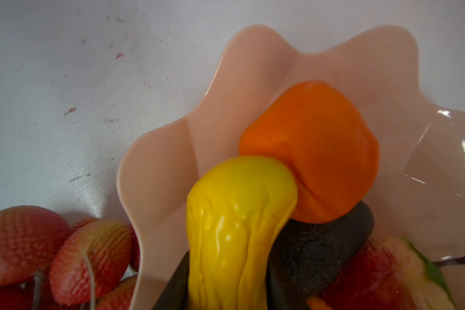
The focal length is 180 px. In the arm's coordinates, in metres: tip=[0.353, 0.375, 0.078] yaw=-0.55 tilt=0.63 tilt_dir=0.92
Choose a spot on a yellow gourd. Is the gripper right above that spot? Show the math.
Yellow gourd: pixel (230, 220)
Where the gripper would land: (224, 260)
Error right in the picture ≈ -0.001 m
Error up in the picture ≈ 0.024 m
Picture right, in the arm's axes = (cos(yaw), sin(yaw)) = (cos(-0.55), sin(-0.55)) = (0.853, -0.523)
Picture up, in the arm's axes = (-sin(yaw), cos(yaw)) = (0.523, 0.853)
Move = error right × picture right + error up × picture up = -0.001 × (0.853, -0.523) + 0.024 × (0.523, 0.853) = (0.012, 0.021) m
New position = tip + move = (0.353, 0.375) + (0.012, 0.021) = (0.365, 0.396) m
Length of the move = √(0.012² + 0.021²) = 0.024 m
Lined up (within 0.02 m)? 0.024 ≥ 0.02, so no
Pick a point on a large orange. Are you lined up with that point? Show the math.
Large orange: pixel (313, 150)
Where the gripper would land: (224, 260)
Error right in the picture ≈ 0.041 m
Error up in the picture ≈ 0.051 m
Picture right, in the arm's axes = (cos(yaw), sin(yaw)) = (cos(-0.55), sin(-0.55)) = (0.853, -0.523)
Picture up, in the arm's axes = (-sin(yaw), cos(yaw)) = (0.523, 0.853)
Move = error right × picture right + error up × picture up = 0.041 × (0.853, -0.523) + 0.051 × (0.523, 0.853) = (0.062, 0.022) m
New position = tip + move = (0.353, 0.375) + (0.062, 0.022) = (0.415, 0.397) m
Length of the move = √(0.062² + 0.022²) = 0.066 m
Lined up (within 0.02 m)? 0.066 ≥ 0.02, so no
